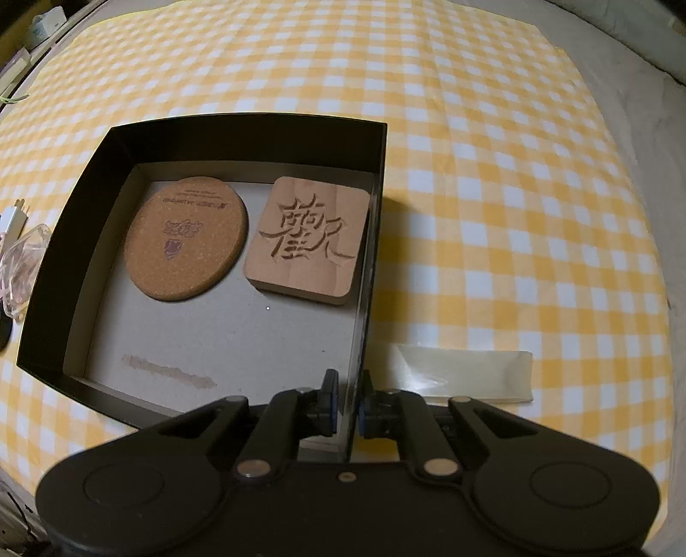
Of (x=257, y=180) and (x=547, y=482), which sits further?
(x=257, y=180)

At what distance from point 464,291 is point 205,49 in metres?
0.42

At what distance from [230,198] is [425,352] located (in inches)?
6.58

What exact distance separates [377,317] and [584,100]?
0.43m

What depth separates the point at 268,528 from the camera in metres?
0.04

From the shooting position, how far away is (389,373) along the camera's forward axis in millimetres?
183

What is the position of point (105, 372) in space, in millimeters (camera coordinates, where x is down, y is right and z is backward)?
(54, -174, -174)

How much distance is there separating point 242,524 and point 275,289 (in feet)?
0.50

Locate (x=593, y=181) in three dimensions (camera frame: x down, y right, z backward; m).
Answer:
(-0.117, 0.249, -0.239)

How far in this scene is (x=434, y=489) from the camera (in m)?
0.05

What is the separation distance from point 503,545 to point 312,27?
47.4cm

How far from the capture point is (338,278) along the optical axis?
0.18 meters

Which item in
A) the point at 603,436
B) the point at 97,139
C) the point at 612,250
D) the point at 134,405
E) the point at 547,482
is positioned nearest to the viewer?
the point at 547,482

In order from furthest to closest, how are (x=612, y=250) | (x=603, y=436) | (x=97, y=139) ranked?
(x=97, y=139) > (x=612, y=250) > (x=603, y=436)

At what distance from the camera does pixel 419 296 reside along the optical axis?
0.20 metres

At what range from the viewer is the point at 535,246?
8.43 inches

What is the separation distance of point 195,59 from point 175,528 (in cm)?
45.0

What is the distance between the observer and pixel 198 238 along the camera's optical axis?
0.20 meters

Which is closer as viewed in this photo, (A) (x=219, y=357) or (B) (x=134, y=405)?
(B) (x=134, y=405)

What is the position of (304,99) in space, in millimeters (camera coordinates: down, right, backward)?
(-180, -41, -251)

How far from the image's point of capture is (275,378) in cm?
18.0

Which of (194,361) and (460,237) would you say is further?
(460,237)

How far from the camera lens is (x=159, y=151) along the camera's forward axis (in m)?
0.19
